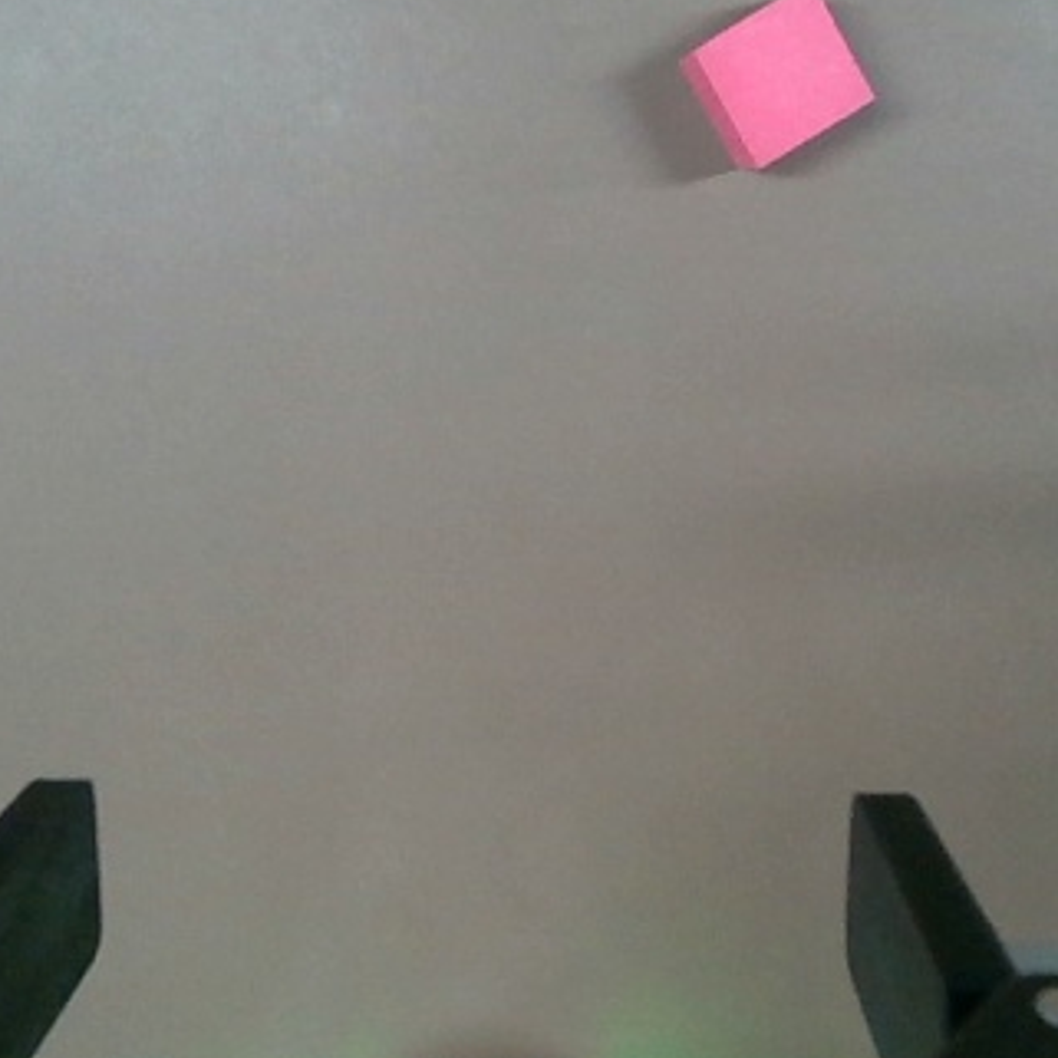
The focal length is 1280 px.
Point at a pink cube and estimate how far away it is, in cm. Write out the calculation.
Pixel: (776, 80)
Edges: (712, 118), (842, 40)
Size in the image = √((842 - 712)² + (118 - 40)²) = 152 px
True size ≈ 6.5 cm
Distance = focal length · true size / size in the image = 1280 · 6.5 / 152 = 54.7 cm
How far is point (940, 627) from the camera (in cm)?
65.9
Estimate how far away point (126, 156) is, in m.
0.619
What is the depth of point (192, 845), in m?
0.679
